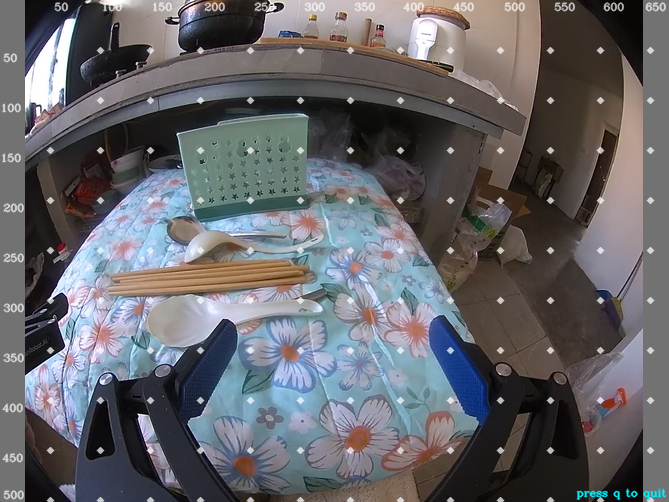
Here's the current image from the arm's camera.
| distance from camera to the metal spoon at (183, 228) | 28 cm |
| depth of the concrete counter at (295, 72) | 36 cm |
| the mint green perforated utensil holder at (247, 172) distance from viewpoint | 31 cm |
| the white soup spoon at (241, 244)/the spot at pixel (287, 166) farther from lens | the spot at pixel (287, 166) |
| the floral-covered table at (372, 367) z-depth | 18 cm |
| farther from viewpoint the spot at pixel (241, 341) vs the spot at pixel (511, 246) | the spot at pixel (511, 246) |
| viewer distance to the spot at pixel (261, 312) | 21 cm |
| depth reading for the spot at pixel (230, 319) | 20 cm |
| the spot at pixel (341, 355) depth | 19 cm |
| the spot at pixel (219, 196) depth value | 32 cm |
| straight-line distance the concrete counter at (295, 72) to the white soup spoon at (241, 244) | 35 cm |
